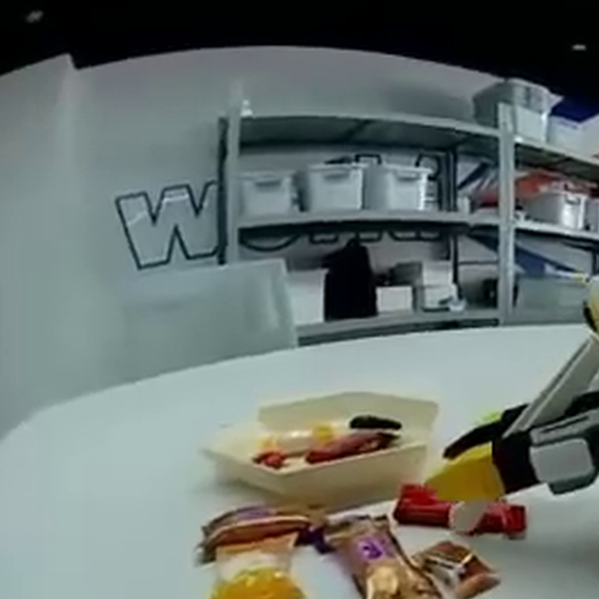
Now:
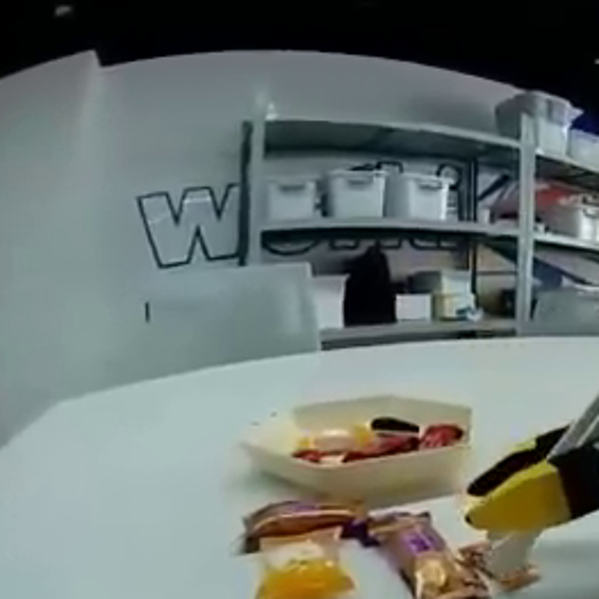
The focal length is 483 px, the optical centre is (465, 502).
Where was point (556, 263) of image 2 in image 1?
[539, 250]
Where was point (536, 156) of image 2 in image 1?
[515, 144]
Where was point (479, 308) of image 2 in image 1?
[461, 298]
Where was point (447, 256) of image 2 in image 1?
[428, 247]
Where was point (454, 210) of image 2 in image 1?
[433, 200]
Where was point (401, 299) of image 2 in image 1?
[382, 291]
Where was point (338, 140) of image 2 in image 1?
[314, 134]
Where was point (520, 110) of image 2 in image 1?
[497, 99]
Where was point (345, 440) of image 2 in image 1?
[307, 441]
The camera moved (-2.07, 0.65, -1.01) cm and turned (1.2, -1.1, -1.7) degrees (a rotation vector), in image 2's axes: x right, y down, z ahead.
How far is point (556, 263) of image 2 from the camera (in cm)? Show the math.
Same point in image 1: (539, 250)
Lens distortion: too large to triangulate
Estimated depth ≈ 300.7 cm
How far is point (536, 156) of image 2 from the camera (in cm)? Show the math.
Same point in image 1: (515, 144)
Lens distortion: too large to triangulate
Estimated depth ≈ 233.9 cm
